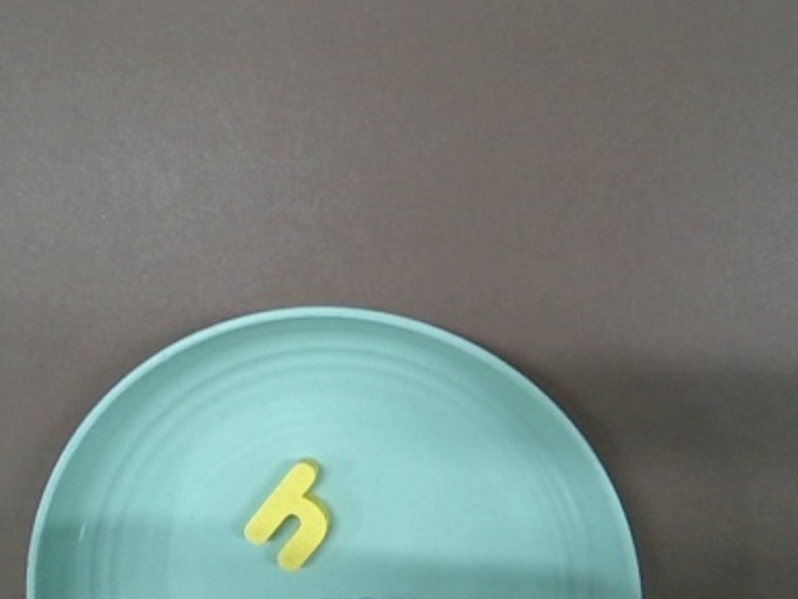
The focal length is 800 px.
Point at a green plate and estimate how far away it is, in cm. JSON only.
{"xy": [470, 500], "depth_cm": 27.2}
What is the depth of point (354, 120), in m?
0.265
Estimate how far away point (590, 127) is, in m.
0.259
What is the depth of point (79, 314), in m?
0.280
